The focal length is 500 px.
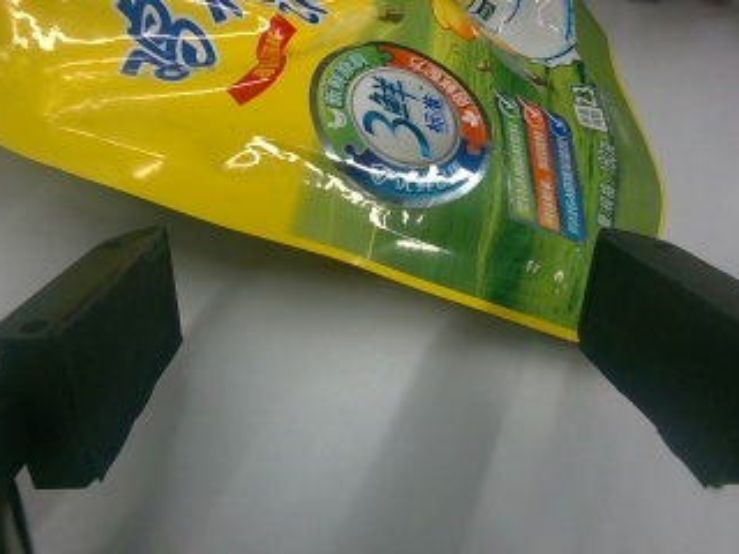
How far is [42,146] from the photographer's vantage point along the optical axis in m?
0.08

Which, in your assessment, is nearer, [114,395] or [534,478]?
[114,395]

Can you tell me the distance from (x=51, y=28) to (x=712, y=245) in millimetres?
187

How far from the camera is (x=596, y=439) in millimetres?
120

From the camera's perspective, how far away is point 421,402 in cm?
11.3

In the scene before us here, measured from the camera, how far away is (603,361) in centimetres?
9.2

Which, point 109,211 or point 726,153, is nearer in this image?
point 109,211

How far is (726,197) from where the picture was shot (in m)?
0.18

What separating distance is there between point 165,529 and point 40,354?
46 mm

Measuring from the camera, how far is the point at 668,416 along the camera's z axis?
3.13 inches

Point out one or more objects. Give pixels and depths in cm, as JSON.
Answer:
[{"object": "pouch", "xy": [345, 128], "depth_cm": 10.5}]

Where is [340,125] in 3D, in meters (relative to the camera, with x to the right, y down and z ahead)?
(-0.006, -0.032, 0.104)

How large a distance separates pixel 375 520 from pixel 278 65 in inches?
3.79

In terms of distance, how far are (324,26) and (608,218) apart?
0.08 m

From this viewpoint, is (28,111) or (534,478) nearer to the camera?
(28,111)

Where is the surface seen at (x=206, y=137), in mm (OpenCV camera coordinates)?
(-32, -28, 98)

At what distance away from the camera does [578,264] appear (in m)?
0.12

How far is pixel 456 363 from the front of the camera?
12.0 cm
